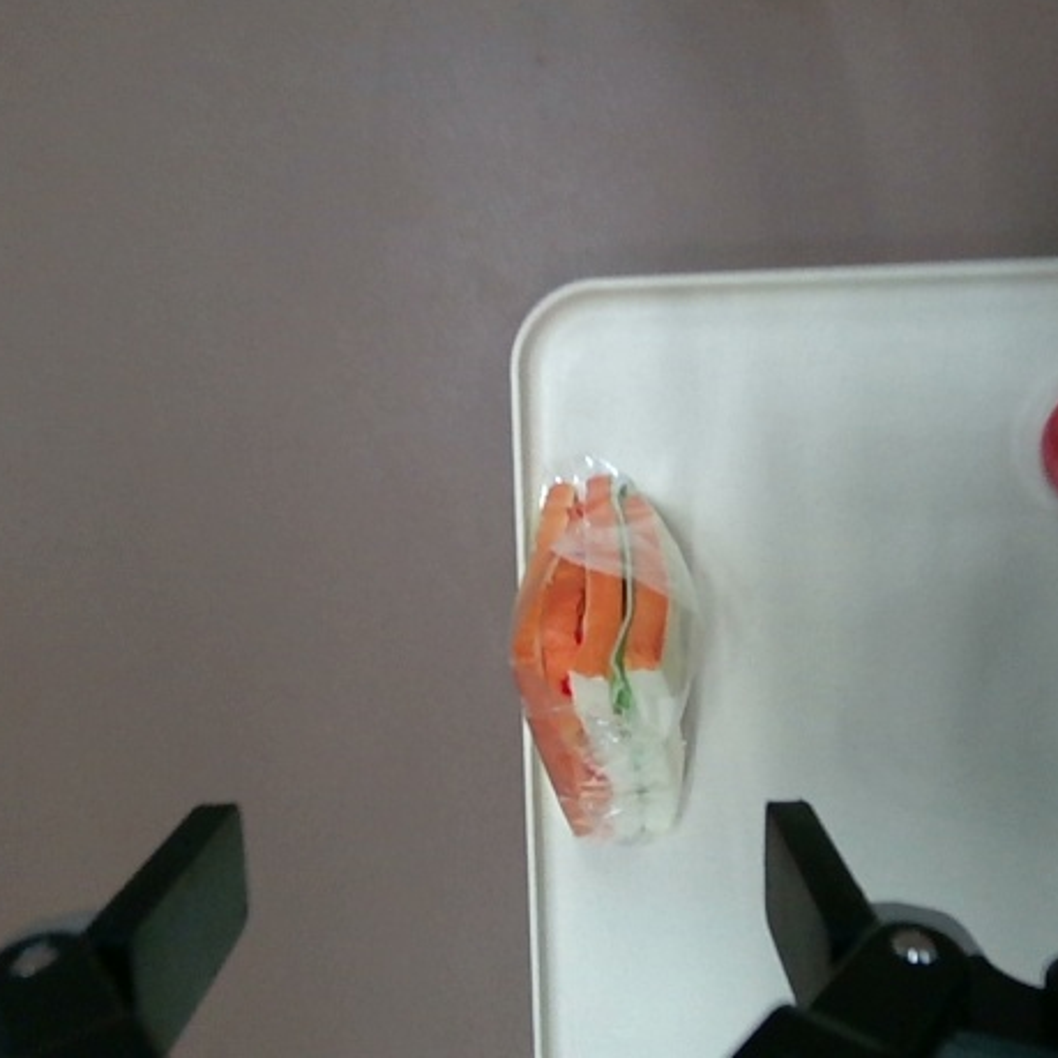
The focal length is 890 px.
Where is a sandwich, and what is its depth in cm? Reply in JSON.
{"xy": [609, 669], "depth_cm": 28.4}
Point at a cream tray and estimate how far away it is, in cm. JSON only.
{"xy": [907, 552], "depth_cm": 34.5}
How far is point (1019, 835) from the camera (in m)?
0.352
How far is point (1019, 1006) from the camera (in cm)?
9.6
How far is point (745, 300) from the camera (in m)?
0.342
